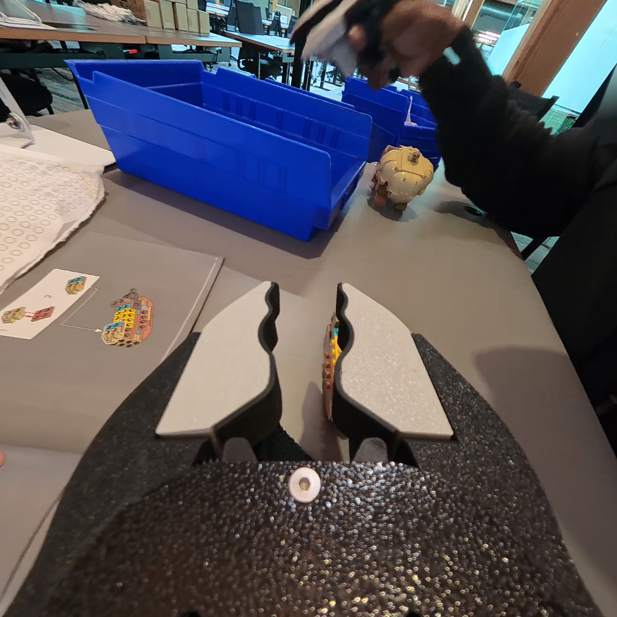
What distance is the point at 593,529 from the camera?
0.161 meters

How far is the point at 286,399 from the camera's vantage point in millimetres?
178

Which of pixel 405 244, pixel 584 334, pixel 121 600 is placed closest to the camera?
pixel 121 600

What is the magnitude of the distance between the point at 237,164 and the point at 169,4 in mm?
2825

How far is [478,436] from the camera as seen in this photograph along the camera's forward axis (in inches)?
2.40

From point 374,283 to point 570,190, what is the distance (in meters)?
0.344

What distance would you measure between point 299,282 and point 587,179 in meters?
0.429

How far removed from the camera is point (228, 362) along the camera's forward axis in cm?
8.0

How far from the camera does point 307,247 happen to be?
0.991 ft

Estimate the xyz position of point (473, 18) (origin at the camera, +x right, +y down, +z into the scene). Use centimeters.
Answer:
(266.2, -469.2, 418.4)

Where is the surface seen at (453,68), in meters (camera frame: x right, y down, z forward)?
(0.185, -0.307, 0.331)

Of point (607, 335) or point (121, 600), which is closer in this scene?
point (121, 600)

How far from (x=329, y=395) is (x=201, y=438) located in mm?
121

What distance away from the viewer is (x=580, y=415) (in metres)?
0.217

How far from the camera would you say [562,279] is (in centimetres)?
31.0

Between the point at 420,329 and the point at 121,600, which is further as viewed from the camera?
the point at 420,329

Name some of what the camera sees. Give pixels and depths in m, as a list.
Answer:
- open instruction booklet (127, 317): 0.191 m
- finished tan lego model (402, 177): 0.363 m
- dark sleeve (500, 150): 0.377 m

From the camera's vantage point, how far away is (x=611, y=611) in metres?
0.137
